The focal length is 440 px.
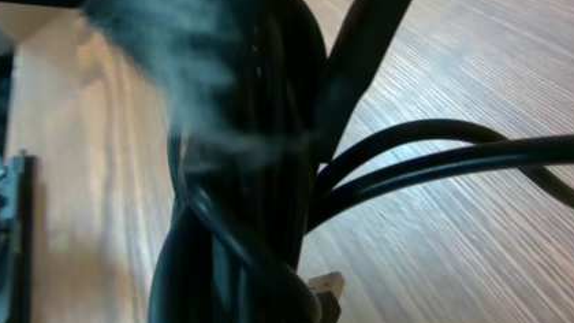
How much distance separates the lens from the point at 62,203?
1.489 feet

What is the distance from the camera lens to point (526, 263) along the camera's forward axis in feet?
0.795

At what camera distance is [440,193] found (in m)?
0.280

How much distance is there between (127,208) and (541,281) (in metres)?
0.318

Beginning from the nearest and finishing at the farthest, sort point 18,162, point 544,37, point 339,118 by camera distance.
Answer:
point 339,118 → point 544,37 → point 18,162

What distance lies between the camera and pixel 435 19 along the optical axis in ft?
1.156

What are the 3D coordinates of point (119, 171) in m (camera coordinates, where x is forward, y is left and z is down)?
(0.437, 0.170, 0.011)

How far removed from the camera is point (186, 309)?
0.070 m

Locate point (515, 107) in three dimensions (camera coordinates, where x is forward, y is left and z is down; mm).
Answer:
(287, -140, -34)

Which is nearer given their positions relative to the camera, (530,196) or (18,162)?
(530,196)

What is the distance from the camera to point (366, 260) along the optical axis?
0.916ft

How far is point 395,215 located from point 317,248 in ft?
0.176

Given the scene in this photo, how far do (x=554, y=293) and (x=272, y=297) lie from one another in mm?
208

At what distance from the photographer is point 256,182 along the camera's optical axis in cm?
8.3

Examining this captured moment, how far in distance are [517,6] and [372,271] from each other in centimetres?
21.5

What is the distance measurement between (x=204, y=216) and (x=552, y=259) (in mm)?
221

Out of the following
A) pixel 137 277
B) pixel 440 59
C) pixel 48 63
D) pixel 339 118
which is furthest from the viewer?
pixel 48 63

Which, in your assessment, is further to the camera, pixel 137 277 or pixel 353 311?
pixel 137 277

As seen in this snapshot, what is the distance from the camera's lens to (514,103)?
0.289m

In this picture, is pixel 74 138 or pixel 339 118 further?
pixel 74 138

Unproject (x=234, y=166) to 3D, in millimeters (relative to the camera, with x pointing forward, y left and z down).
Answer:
(81, 10, 1)

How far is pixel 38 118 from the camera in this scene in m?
0.585

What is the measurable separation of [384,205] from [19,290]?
1.097 feet
